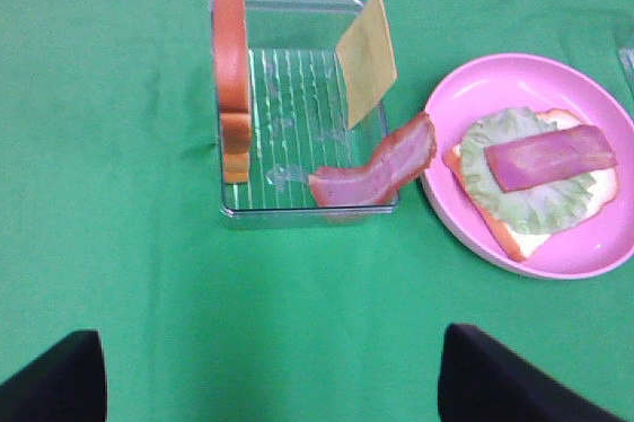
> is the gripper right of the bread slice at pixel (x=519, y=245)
Nope.
